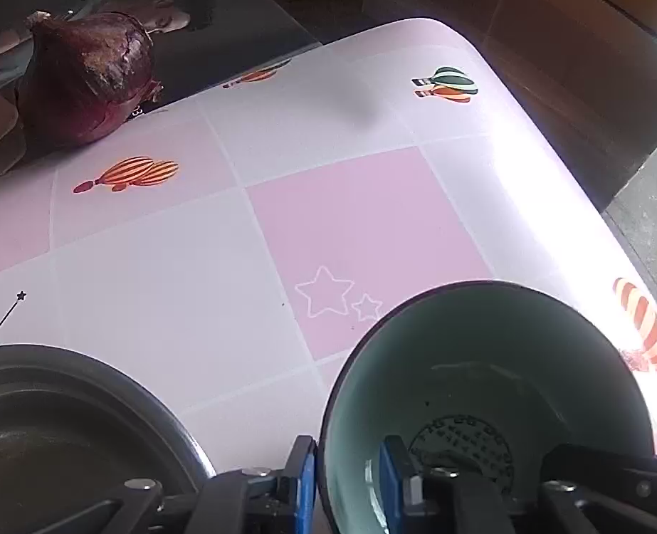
> Can you measure the spot at 123,127 to the spot at 55,191? Report lengths in centimetres.
7.4 cm
> Please estimate how far the spot at 642,176 lies from the spot at 585,55. Report lengths in centimetres.
46.7 cm
> Would the spot at 141,91 be farther from the viewpoint than the spot at 585,55? Reply YES or NO.
NO
> Distance of the spot at 55,191 from the lens? Report lengths in centimetres.
27.8 cm
> Guess how far the spot at 439,485 is from the lens. Report lengths in centimetres.
9.7 cm
> Camera-wise, the spot at 623,132 or the spot at 642,176, which is closer?
the spot at 623,132
> Please determine how far apart the spot at 623,132 and the spot at 141,91 are. Report lengths in centimetres.
64.6 cm
